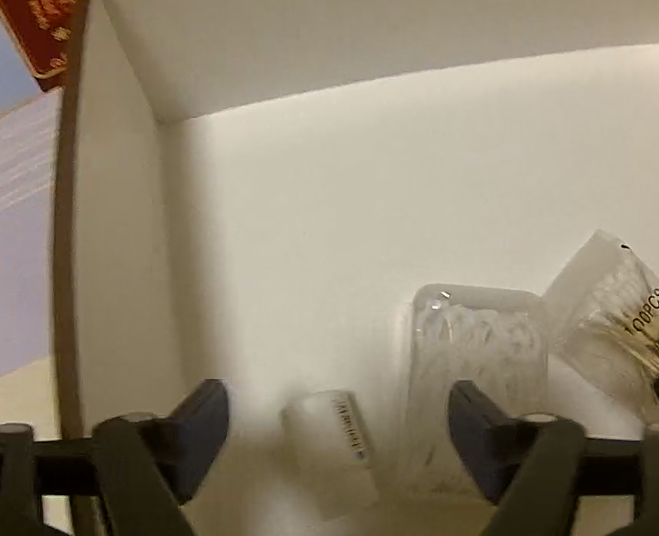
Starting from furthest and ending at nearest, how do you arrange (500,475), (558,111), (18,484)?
(558,111)
(500,475)
(18,484)

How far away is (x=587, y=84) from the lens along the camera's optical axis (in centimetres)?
30.1

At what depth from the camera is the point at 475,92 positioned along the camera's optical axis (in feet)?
0.983

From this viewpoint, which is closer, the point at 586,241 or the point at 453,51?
the point at 586,241

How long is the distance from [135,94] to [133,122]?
0.068 feet

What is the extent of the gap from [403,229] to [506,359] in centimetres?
8.2

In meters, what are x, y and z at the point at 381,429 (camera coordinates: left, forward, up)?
(-0.021, 0.232, -0.067)

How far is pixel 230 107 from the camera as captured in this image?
0.988 ft

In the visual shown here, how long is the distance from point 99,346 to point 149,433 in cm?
6.1

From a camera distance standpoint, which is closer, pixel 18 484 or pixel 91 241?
pixel 18 484

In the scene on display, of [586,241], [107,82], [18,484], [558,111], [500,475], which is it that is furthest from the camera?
[558,111]

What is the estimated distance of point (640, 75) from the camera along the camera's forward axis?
0.302 metres

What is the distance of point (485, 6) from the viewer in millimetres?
265

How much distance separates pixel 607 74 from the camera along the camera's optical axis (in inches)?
11.95

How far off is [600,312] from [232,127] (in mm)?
204

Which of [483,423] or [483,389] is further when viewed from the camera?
[483,389]

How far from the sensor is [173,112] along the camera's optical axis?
29.3cm

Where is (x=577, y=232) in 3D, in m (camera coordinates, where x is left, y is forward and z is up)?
(-0.121, 0.263, 0.017)

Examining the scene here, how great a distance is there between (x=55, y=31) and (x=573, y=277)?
0.306m

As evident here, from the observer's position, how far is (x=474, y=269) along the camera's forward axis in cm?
25.9

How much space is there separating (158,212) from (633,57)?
0.296 meters

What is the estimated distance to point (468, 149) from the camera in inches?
11.24

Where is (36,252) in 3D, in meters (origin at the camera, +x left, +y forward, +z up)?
(0.154, 0.275, 0.008)
